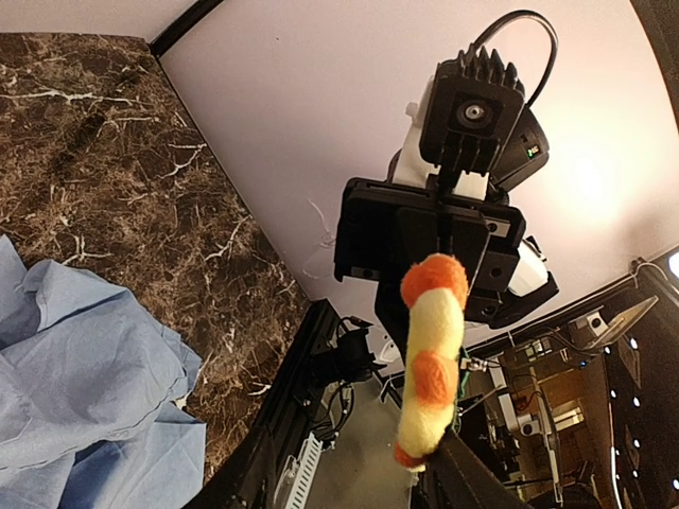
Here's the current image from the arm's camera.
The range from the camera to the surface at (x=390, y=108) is 66.5 cm.
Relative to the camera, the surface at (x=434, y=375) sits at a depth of 8.1 cm.
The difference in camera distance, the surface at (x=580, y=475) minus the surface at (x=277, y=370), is 155.5 cm.
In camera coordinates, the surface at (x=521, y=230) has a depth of 18.6 cm.
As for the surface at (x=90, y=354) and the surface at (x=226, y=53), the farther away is the surface at (x=226, y=53).
